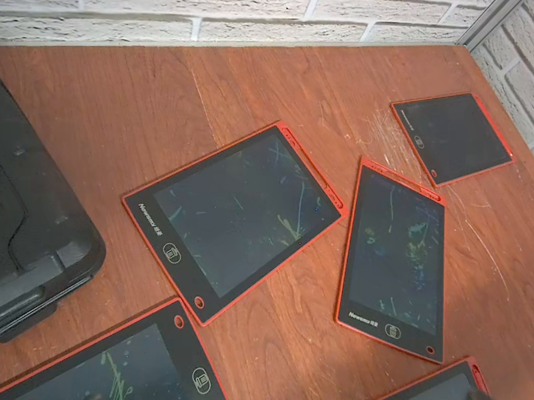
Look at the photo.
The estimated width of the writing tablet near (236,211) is 14.3 cm.
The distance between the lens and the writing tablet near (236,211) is 39.8 cm.
